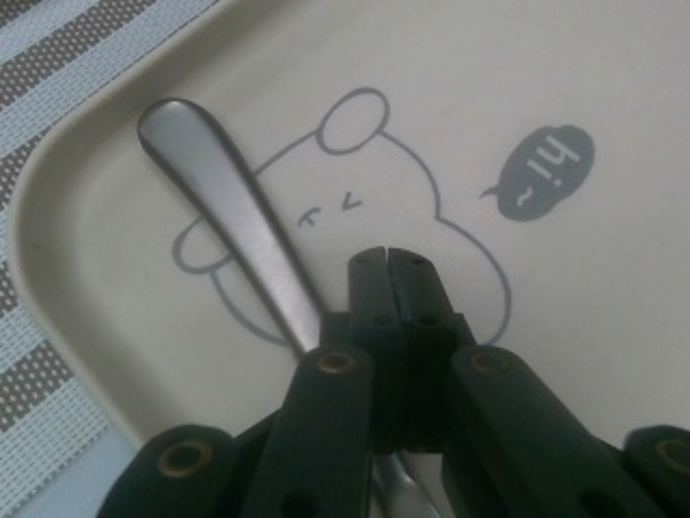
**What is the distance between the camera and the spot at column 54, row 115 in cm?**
12.4 centimetres

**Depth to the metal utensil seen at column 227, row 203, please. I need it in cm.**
11.4 centimetres

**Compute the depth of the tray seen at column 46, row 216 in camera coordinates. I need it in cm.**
11.0 centimetres

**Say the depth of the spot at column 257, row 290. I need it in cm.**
11.2 centimetres

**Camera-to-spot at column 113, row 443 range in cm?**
10.8 centimetres

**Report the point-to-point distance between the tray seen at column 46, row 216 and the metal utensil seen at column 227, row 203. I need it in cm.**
4.2 centimetres

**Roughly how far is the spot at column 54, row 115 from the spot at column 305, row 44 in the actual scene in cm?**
7.0 centimetres

